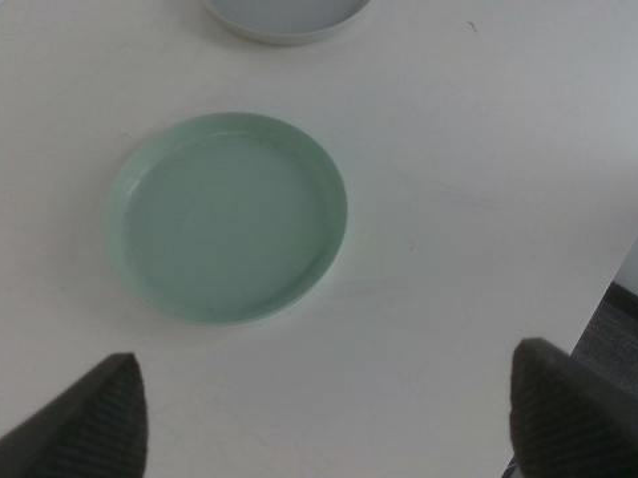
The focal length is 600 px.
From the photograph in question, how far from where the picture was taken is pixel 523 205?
497mm

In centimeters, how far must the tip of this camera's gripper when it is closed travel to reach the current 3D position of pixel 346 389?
31.0

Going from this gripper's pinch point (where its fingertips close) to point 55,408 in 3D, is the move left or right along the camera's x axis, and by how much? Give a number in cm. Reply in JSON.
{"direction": "left", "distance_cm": 4.4}

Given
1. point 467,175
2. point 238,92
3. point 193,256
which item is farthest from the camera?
point 238,92

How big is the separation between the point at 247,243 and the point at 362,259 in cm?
9.2

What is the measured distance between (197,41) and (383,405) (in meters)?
0.40

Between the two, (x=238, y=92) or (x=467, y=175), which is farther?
(x=238, y=92)

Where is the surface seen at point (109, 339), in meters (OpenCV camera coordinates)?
(-0.152, 0.073, 0.439)

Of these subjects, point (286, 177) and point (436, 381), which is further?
point (286, 177)

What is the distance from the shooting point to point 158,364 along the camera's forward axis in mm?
429

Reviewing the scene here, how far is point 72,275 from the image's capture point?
466 mm

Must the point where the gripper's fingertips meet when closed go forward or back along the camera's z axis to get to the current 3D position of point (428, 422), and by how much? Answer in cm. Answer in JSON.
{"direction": "forward", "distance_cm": 28.8}

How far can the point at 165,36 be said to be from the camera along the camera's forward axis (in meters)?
0.61

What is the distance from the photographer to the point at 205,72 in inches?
22.87

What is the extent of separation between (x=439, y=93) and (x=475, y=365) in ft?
0.86

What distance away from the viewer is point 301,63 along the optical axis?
0.58m

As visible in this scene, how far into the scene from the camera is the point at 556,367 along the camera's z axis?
101mm

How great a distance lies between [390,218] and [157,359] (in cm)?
21.1

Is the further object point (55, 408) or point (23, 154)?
point (23, 154)

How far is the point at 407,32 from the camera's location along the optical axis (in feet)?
1.99

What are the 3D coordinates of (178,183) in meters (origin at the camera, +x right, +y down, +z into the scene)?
(-0.119, -0.047, 0.511)

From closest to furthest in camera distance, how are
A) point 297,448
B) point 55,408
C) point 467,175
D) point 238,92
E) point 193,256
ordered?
1. point 55,408
2. point 297,448
3. point 193,256
4. point 467,175
5. point 238,92

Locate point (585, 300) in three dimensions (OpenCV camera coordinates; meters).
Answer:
(0.199, 0.046, 0.451)

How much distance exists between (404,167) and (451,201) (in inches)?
1.99

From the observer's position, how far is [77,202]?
0.50 meters

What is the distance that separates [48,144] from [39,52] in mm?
121

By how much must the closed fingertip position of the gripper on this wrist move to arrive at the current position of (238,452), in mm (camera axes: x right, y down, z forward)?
(-57, 112, 280)
